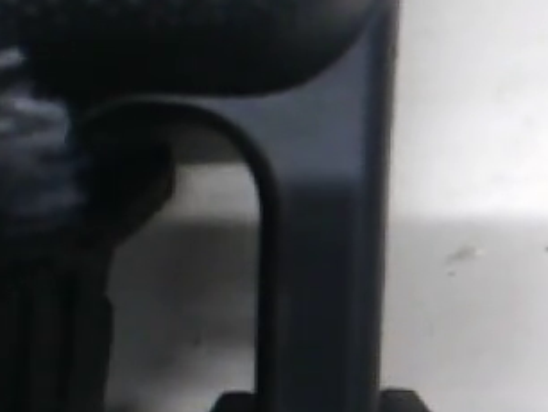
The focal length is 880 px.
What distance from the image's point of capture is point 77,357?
0.113 meters

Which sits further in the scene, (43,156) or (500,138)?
(500,138)

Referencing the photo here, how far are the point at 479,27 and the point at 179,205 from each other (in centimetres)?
5.4

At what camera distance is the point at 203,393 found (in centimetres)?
13.9

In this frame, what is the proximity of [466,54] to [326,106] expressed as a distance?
0.053 m

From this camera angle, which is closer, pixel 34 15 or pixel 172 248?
pixel 34 15

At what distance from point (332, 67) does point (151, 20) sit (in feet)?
0.068

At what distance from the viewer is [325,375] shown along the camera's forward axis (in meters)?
0.092

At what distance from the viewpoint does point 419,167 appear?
13.6 cm

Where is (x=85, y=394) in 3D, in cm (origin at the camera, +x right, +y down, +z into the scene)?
(-2.5, 2.5, 11.6)

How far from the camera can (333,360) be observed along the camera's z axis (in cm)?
9.2

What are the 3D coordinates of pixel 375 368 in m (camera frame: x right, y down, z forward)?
(0.011, 0.017, 0.094)

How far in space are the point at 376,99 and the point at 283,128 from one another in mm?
10

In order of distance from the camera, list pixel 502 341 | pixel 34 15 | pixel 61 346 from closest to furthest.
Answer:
pixel 34 15
pixel 61 346
pixel 502 341

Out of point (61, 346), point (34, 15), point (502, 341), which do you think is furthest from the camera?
point (502, 341)

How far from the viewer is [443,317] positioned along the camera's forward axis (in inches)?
5.27

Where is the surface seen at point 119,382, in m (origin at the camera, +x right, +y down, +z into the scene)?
(-0.025, 0.028, 0.141)

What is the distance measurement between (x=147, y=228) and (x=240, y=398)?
40mm

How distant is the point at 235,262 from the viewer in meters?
0.140

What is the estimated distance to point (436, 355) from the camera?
134 millimetres

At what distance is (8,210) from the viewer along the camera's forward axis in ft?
0.275

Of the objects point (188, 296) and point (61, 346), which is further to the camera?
point (188, 296)
